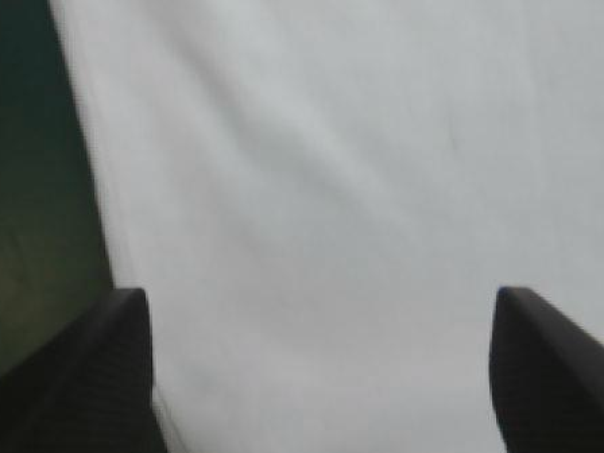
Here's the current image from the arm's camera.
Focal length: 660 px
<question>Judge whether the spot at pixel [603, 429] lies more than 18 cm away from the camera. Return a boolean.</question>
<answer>false</answer>
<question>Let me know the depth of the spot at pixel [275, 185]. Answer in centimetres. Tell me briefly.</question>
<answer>The spot at pixel [275, 185] lies at roughly 20.2 cm from the camera.</answer>
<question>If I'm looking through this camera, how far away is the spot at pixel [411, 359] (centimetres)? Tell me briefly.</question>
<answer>The spot at pixel [411, 359] appears at a camera distance of 21.3 cm.</answer>
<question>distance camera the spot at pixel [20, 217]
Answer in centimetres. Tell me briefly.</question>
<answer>From the lens, the spot at pixel [20, 217] is about 20.0 cm away.</answer>
